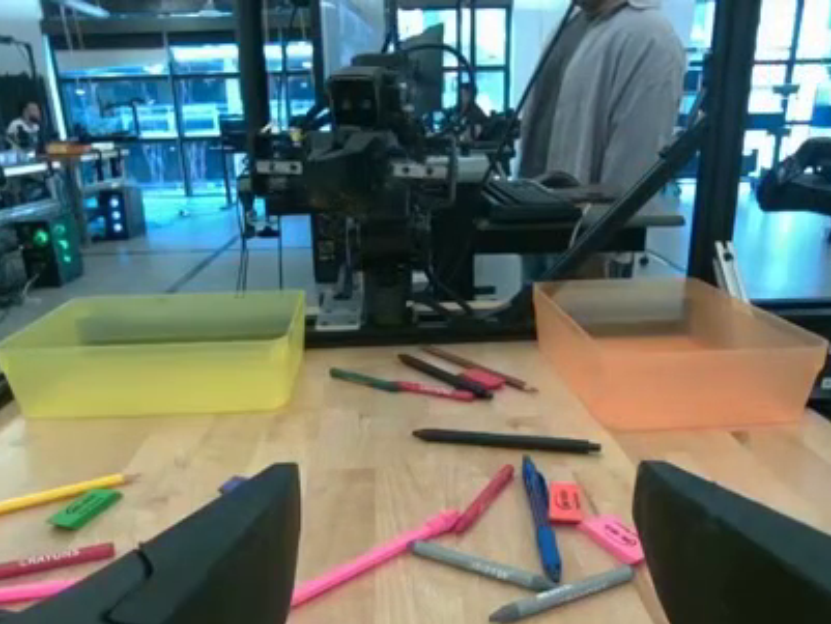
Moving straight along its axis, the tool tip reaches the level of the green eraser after 29.5 cm.
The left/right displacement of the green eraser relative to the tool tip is 22.6 cm left.
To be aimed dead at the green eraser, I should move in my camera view down.
